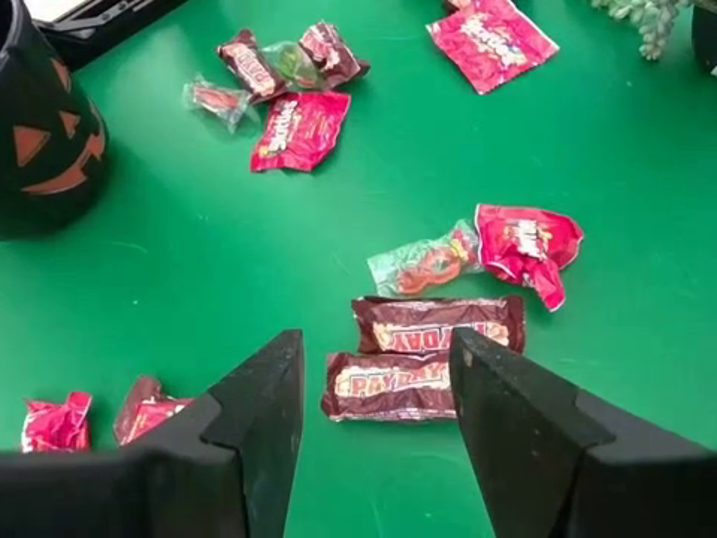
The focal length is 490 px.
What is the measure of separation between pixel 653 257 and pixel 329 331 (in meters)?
0.208

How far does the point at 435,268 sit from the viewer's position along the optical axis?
0.321m

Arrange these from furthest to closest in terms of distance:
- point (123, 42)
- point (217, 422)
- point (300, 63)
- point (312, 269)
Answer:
point (123, 42) > point (300, 63) > point (312, 269) > point (217, 422)

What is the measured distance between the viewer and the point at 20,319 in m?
0.372

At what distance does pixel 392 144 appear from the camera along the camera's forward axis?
38.2 cm

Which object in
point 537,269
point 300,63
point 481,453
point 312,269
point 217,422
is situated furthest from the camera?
point 300,63

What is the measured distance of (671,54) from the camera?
0.372 metres

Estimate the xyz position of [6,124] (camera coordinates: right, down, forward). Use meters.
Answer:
(-0.232, -0.095, 0.309)

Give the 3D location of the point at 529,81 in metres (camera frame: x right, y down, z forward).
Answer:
(0.133, -0.146, 0.385)

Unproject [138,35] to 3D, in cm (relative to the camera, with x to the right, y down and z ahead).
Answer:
(-23.5, -25.0, 50.6)

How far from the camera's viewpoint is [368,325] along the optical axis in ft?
0.993

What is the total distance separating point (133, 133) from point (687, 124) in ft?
1.464

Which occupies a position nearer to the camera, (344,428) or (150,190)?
(344,428)

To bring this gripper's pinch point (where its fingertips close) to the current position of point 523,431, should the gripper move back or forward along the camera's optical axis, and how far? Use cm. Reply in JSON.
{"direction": "back", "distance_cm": 3.1}

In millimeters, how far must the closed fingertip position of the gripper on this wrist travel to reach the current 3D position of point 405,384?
174

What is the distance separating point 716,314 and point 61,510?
34.1cm

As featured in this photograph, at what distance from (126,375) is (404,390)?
19.8 centimetres

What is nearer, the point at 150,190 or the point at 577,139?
the point at 577,139

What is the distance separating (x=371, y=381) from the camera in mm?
285

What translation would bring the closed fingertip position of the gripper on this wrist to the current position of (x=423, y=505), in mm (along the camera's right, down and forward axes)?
(30, 113, 161)

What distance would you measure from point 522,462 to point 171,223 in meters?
0.360

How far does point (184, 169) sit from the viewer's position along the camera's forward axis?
0.408 metres

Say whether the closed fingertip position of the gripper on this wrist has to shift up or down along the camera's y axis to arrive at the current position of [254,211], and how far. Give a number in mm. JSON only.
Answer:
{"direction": "up", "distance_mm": 63}

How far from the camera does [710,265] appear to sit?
0.301 m

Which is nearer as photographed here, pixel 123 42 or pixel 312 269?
pixel 312 269

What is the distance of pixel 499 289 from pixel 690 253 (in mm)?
116

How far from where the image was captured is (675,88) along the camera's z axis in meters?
0.359
